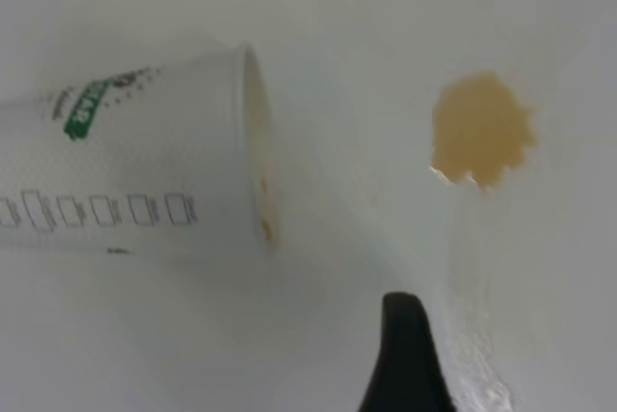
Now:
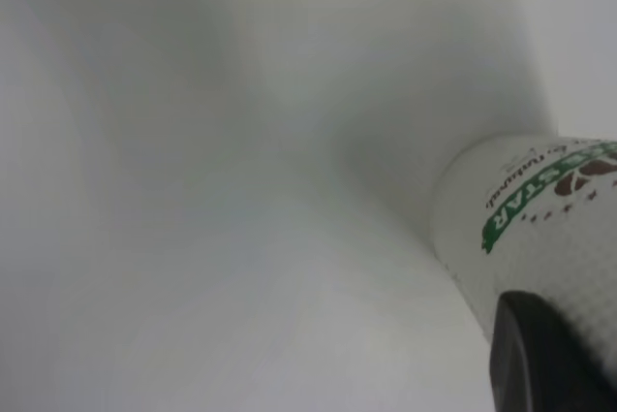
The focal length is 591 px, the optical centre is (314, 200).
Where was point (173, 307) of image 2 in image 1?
[51, 331]
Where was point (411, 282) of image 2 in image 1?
[231, 278]
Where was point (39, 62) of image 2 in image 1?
out of view
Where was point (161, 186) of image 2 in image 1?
[25, 247]
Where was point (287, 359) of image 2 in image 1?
[147, 357]
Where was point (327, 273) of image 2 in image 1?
[162, 284]
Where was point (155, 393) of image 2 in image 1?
[51, 400]
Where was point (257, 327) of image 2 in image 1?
[117, 335]
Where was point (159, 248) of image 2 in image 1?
[32, 290]
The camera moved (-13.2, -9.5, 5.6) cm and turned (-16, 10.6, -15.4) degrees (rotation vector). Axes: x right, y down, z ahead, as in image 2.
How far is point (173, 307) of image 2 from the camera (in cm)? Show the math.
Same point in image 1: (51, 331)
Lens distortion: small
With the camera's turn undone = (51, 331) rotated by (16, -10.6, 15.4) degrees = (-97, 73)
Disparity in x = -97 - 173 = -270 px
Pixels from centre = -97 - 314 = -411 px
Depth = (focal length · move right - pixels from centre · move ahead) / disparity = (591 · (-13.2) - (-411) · 5.6) / (-270) = (-7801.2 - (-2301.6)) / (-270) = -5499.6 / (-270) = 20.4 cm
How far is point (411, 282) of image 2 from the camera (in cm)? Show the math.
Same point in image 1: (231, 278)
Lens distortion: small
With the camera's turn undone = (231, 278) rotated by (16, -10.6, 15.4) degrees = (118, 71)
Disparity in x = 118 - 411 = -293 px
Pixels from centre = 118 - 314 = -196 px
Depth = (focal length · move right - pixels from centre · move ahead) / disparity = (591 · (-13.2) - (-196) · 5.6) / (-293) = (-7801.2 - (-1097.6)) / (-293) = -6703.6 / (-293) = 22.9 cm
